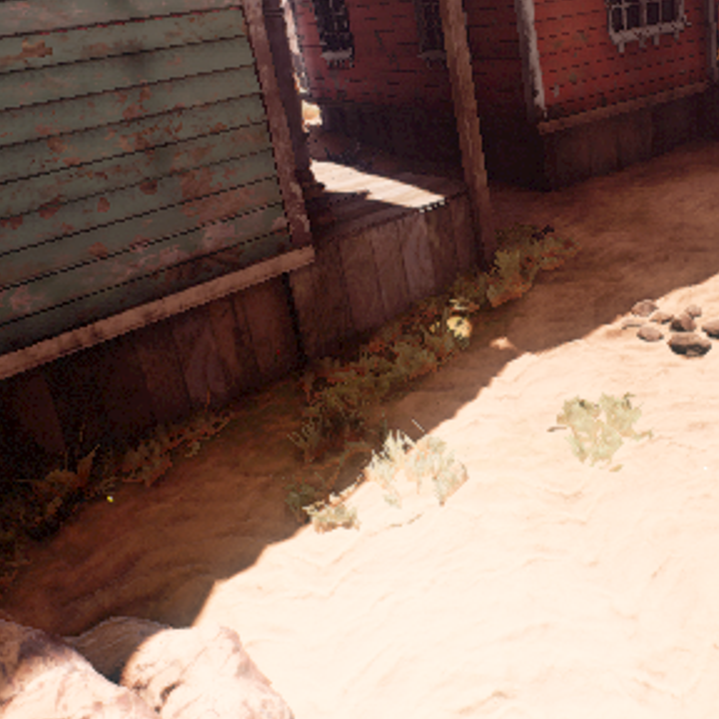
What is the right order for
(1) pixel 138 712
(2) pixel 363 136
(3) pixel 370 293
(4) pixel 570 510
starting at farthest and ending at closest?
(2) pixel 363 136, (3) pixel 370 293, (4) pixel 570 510, (1) pixel 138 712

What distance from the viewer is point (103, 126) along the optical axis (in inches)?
216

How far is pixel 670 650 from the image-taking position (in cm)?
359

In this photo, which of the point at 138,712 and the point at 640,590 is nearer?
the point at 138,712

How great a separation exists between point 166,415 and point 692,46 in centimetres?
857

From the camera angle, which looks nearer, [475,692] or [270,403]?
[475,692]

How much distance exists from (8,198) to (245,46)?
1890mm

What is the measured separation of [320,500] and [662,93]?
790 centimetres

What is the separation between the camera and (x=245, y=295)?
6532 mm

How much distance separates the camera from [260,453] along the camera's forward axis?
5.91 m

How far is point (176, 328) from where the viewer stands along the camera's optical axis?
6.30 meters

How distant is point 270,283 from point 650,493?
3436 mm

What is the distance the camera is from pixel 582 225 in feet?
28.0

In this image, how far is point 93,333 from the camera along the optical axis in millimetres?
5762

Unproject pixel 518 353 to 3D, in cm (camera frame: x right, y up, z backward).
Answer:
(126, 7, -627)

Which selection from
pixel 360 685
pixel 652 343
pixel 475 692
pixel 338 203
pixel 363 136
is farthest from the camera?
pixel 363 136

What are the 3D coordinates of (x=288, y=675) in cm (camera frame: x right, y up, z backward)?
(-27, -138, -408)

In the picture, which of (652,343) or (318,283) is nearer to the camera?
(652,343)

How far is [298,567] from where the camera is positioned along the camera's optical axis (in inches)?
187

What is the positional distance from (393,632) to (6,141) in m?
3.69

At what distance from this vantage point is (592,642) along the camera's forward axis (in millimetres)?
3770

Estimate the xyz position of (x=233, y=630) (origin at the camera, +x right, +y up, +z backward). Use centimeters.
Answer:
(-53, -119, -412)

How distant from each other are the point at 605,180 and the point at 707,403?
5760 mm
